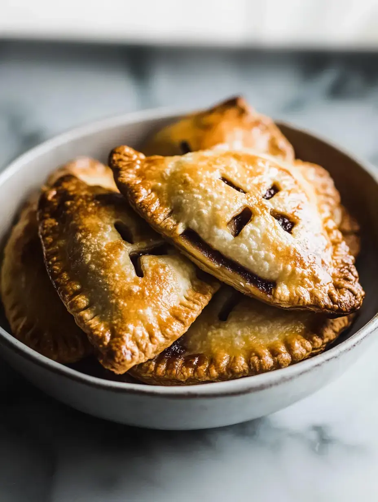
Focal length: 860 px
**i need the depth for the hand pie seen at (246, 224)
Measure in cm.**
35.2

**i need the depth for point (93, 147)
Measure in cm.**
44.6

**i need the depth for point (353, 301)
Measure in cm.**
35.3

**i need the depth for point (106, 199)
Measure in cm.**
37.2

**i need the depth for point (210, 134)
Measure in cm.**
42.1

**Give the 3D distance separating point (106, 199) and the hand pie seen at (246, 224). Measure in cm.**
6.4

